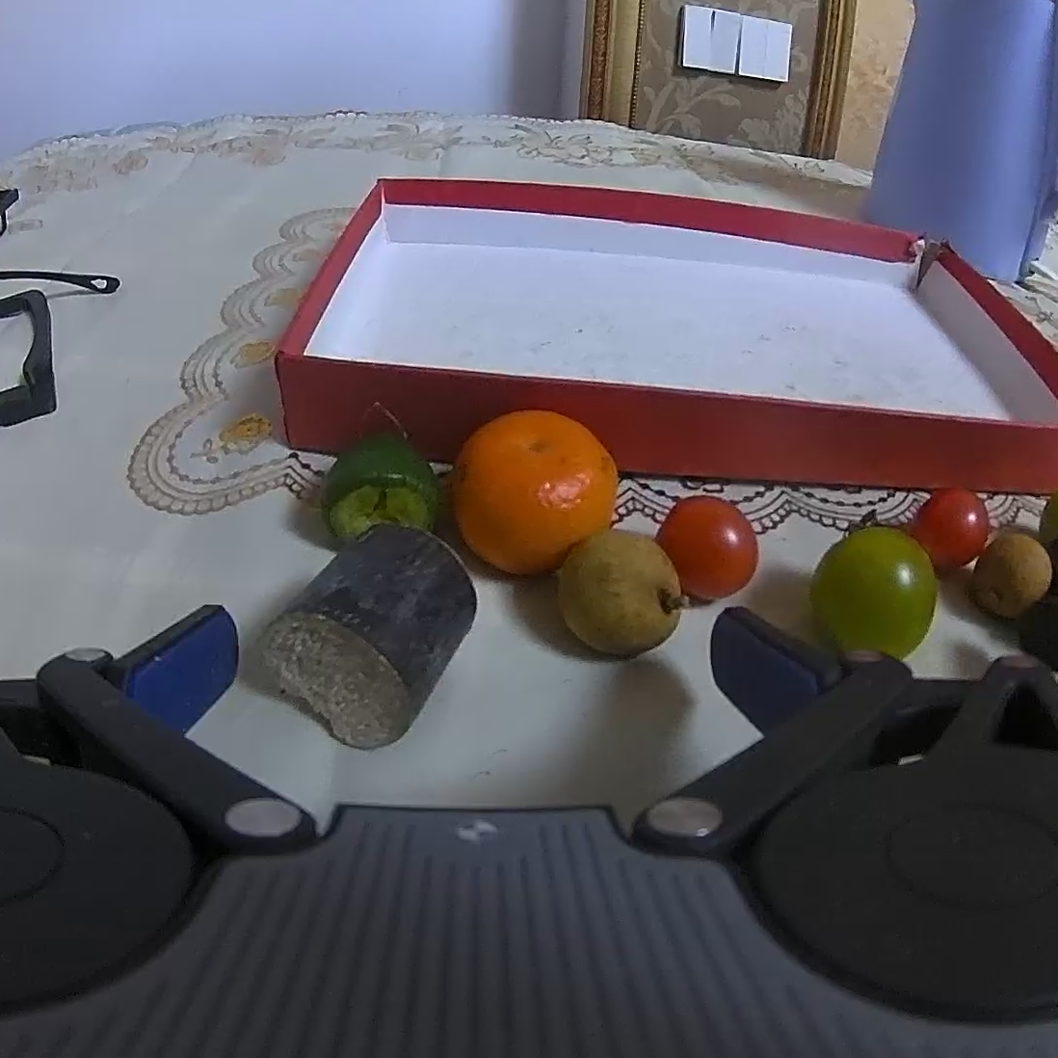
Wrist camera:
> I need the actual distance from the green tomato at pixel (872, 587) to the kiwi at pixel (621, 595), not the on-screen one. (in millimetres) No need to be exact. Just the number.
62
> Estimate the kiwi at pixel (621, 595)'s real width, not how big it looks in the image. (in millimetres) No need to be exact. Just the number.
28
